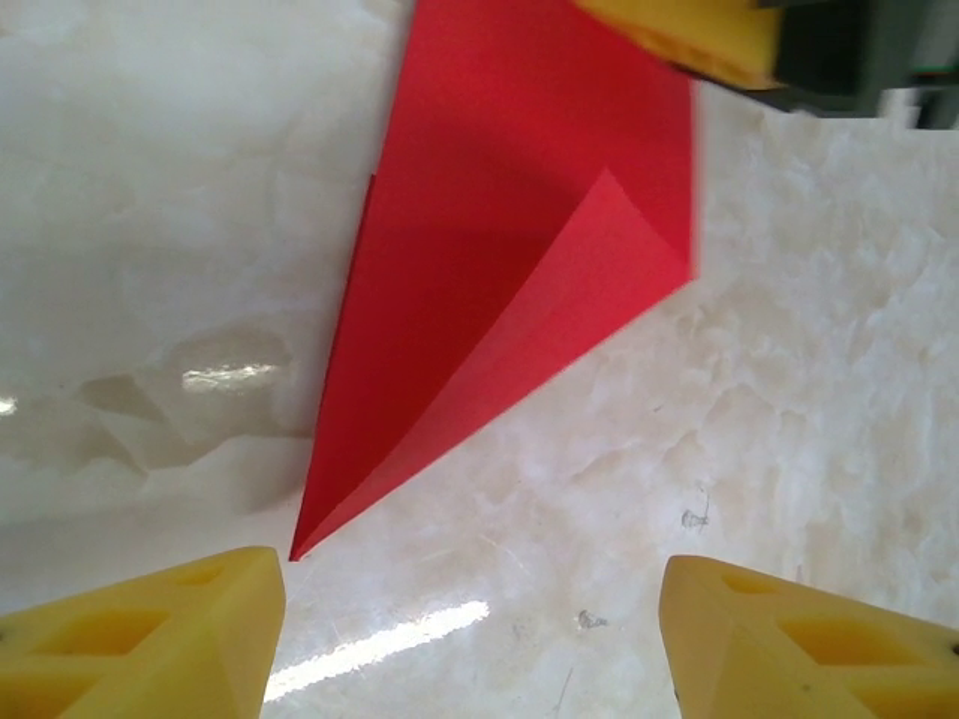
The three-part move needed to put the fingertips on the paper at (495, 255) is 1 cm right, 3 cm up and 8 cm forward.
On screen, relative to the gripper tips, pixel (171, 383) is higher.
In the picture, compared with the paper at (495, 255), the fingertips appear lower.
